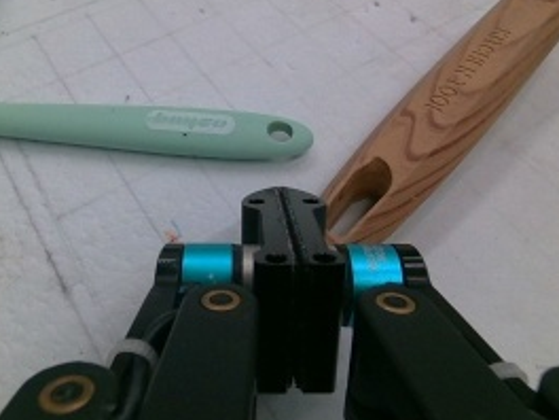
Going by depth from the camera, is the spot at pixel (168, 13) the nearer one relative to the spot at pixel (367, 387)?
no
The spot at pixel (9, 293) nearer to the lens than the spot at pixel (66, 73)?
yes
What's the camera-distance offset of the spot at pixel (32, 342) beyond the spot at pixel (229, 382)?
4.5 cm
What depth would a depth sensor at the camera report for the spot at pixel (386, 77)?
15.0 cm
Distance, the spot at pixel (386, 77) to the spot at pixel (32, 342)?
12.6 cm
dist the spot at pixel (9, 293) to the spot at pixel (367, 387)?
8.4 cm
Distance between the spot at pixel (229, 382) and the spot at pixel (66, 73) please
12.4 cm
